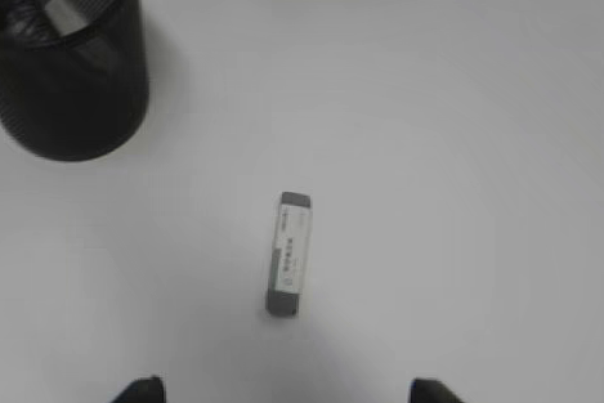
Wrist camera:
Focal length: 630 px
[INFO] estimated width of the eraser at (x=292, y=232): 1.6 centimeters.
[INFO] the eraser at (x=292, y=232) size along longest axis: 6.4 centimeters.
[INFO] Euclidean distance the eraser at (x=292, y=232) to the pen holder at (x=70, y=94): 12.0 centimeters.
